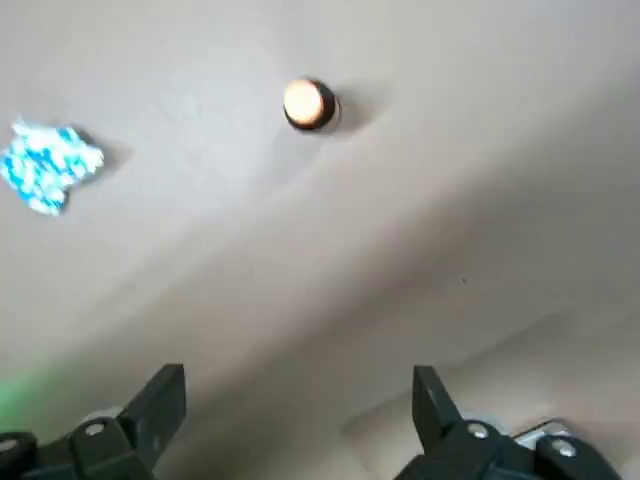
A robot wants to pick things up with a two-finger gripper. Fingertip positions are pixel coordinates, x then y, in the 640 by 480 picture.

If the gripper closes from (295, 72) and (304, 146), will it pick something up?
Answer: Yes

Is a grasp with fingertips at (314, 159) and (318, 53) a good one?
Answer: Yes

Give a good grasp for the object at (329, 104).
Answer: [[296, 143], [330, 73]]

